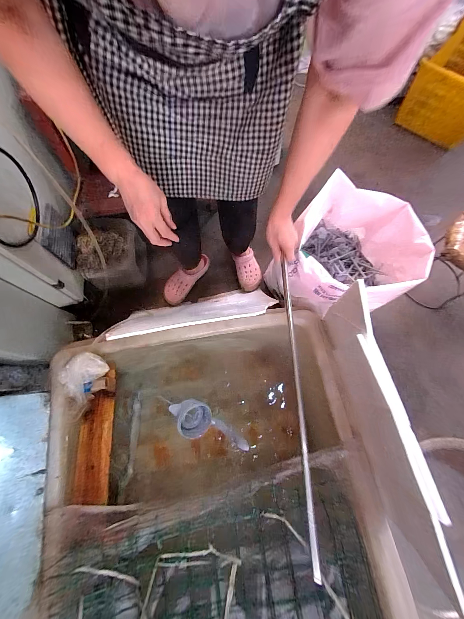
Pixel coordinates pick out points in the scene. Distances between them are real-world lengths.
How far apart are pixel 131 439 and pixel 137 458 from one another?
0.061m

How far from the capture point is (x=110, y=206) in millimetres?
893

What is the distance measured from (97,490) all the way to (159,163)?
818 millimetres

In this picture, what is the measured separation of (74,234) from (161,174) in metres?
0.446

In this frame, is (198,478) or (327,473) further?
(198,478)

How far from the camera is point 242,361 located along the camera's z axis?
86.7cm

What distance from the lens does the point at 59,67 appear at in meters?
0.315

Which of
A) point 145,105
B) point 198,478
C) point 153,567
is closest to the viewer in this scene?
point 145,105

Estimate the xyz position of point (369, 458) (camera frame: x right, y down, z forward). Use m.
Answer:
(0.345, 0.373, 0.607)

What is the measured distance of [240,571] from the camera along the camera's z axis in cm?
57.5

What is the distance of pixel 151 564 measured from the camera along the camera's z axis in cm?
57.1

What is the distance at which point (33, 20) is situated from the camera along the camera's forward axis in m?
0.290

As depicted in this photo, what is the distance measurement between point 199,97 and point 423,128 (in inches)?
58.85

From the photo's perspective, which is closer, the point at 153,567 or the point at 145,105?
the point at 145,105

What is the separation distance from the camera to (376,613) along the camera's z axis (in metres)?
0.542

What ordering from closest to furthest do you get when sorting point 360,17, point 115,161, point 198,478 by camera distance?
point 360,17 → point 115,161 → point 198,478

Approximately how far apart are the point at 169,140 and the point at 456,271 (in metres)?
1.266

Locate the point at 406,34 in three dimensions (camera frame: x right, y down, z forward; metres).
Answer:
(0.144, -0.228, 0.201)

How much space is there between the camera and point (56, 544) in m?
0.578

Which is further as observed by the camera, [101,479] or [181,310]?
[181,310]

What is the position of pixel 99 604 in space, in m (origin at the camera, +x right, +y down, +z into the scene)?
(-0.294, 0.654, 0.538)

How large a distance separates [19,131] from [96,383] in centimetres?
73.7

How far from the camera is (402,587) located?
54.6 cm
